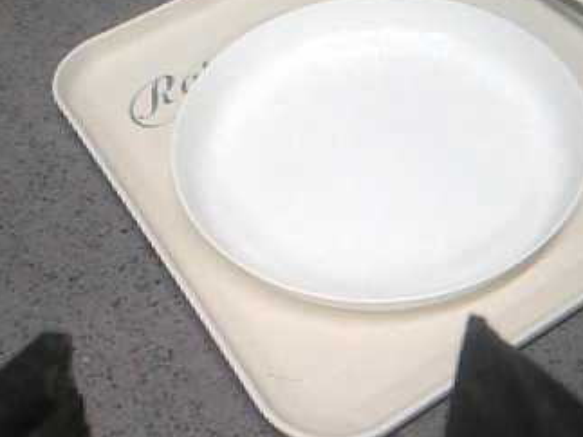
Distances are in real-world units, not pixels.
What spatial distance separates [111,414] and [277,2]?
0.814ft

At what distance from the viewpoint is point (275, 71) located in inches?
17.35

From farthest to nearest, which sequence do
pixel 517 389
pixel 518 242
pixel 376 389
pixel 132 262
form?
pixel 132 262 → pixel 518 242 → pixel 376 389 → pixel 517 389

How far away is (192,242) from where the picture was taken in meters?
0.387

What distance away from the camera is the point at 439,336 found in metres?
0.347

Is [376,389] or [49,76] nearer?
[376,389]

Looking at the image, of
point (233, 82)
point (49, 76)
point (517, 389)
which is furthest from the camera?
point (49, 76)

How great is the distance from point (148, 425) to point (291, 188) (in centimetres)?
12.2

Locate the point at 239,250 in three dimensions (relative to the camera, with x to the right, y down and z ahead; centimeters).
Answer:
(-2.2, 1.3, 37.3)

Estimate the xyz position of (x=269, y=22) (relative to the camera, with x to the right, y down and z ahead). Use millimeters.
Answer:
(-11, -99, 443)

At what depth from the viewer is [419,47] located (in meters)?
0.442

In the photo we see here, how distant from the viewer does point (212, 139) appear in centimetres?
41.4

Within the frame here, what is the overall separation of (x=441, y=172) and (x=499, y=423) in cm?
29.8

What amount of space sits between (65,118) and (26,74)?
0.148 ft

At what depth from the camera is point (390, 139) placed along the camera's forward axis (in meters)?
0.409

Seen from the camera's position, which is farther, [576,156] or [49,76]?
[49,76]

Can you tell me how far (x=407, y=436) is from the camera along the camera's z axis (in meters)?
0.325

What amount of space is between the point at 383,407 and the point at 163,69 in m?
0.221

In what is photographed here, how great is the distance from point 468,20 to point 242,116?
0.121m

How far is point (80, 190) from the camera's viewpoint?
417 millimetres

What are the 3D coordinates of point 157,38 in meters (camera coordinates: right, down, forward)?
(-0.072, -0.097, 0.476)

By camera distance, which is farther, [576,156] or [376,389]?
[576,156]

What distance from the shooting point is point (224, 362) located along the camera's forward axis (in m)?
0.352
